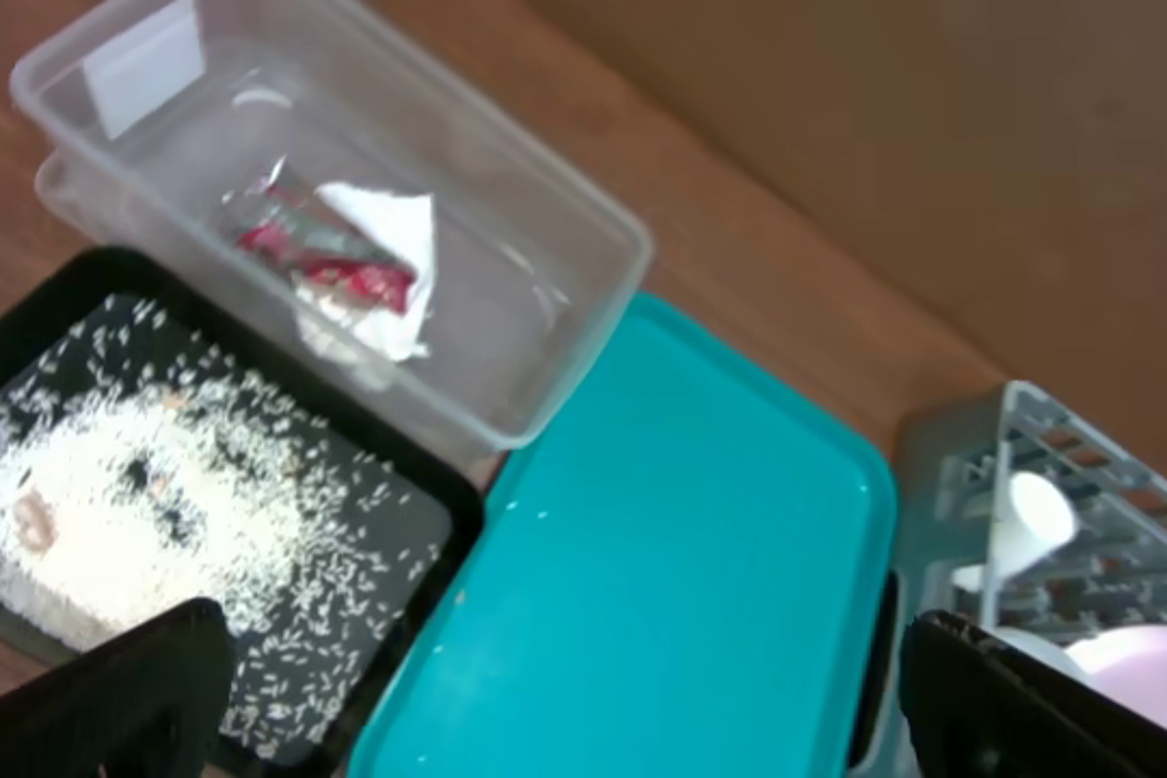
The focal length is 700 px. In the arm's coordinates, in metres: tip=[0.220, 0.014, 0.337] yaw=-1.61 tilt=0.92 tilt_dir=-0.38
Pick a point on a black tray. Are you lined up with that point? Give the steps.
Black tray: at (109, 271)
Going straight down, the gripper lands at: (312, 665)
Offset right in the picture ≈ -0.143 m
Offset up in the picture ≈ 0.208 m
Picture right, in the arm's axes = (cos(yaw), sin(yaw)) = (cos(-1.61), sin(-1.61)) = (-0.039, -0.999)
Picture up, in the arm's axes = (-sin(yaw), cos(yaw)) = (0.999, -0.039)
Move = offset right × picture right + offset up × picture up = -0.143 × (-0.039, -0.999) + 0.208 × (0.999, -0.039) = (0.213, 0.135) m
New position = tip + move = (0.220, 0.014) + (0.213, 0.135) = (0.433, 0.149) m
Length of the move = √(0.213² + 0.135²) = 0.252 m
Lined up (within 0.02 m)? 0.252 ≥ 0.02, so no
